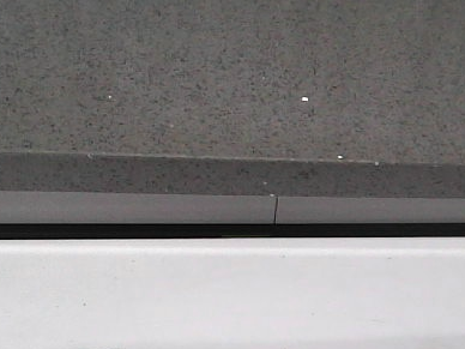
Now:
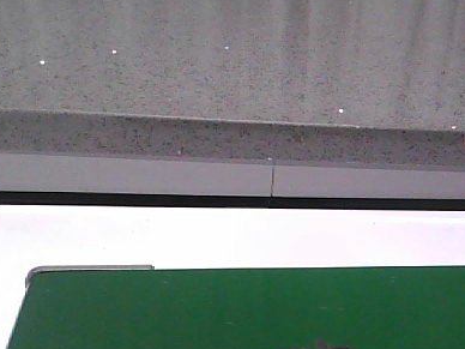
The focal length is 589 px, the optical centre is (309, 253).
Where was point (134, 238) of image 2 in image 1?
[118, 289]
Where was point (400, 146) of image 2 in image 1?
[426, 181]
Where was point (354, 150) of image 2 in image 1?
[371, 185]
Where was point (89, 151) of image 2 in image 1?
[61, 190]
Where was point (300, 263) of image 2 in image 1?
[304, 322]
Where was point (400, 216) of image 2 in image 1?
[421, 248]
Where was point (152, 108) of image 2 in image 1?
[133, 142]
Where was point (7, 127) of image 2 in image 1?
out of view
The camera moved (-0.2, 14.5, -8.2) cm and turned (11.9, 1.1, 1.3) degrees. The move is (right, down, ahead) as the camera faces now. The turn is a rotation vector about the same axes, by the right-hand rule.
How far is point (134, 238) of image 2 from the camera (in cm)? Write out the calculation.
Same point in image 1: (118, 289)
Lens distortion: small
With the camera's turn undone = (118, 289) rotated by (-11.9, -1.1, -1.3) degrees = (101, 421)
Shift in y = 421 − 238 = 183 px
Pixels from centre = 421 − 253 = 168 px
Depth = (focal length × move down − pixels from centre × move ahead) ÷ shift = (589 × 14.5 − 168 × (-8.2)) ÷ 183 = (8540.5 − (-1377.6)) ÷ 183 = 9918.1 ÷ 183 = 54.2 cm
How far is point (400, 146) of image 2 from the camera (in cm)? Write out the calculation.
Same point in image 1: (426, 181)
Lens distortion: small
With the camera's turn undone = (426, 181) rotated by (-11.9, -1.1, -1.3) degrees = (414, 301)
Shift in y = 301 − 146 = 155 px
Pixels from centre = 301 − 253 = 48 px
Depth = (focal length × move down − pixels from centre × move ahead) ÷ shift = (589 × 14.5 − 48 × (-8.2)) ÷ 155 = (8540.5 − (-393.6)) ÷ 155 = 8934.1 ÷ 155 = 57.6 cm
